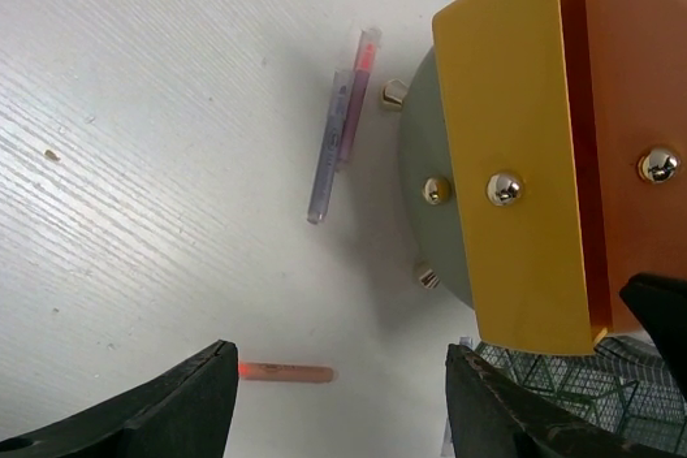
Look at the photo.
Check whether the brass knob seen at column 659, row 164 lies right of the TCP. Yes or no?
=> Yes.
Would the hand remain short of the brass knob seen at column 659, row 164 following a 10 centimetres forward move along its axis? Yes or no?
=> Yes.
